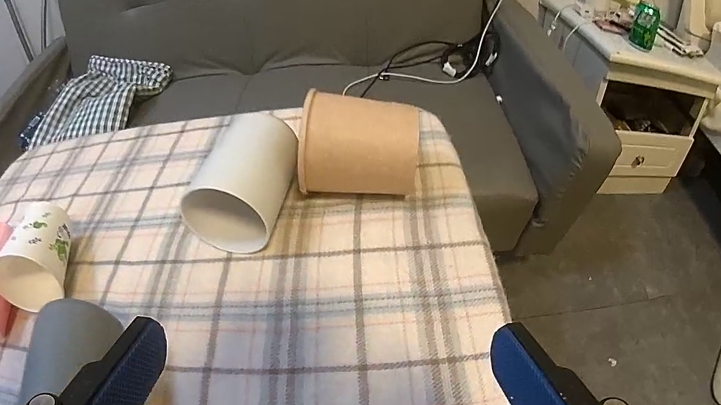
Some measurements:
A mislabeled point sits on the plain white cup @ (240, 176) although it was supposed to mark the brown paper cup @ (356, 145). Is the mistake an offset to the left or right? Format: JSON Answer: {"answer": "left"}
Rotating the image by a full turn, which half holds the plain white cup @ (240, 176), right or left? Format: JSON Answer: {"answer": "left"}
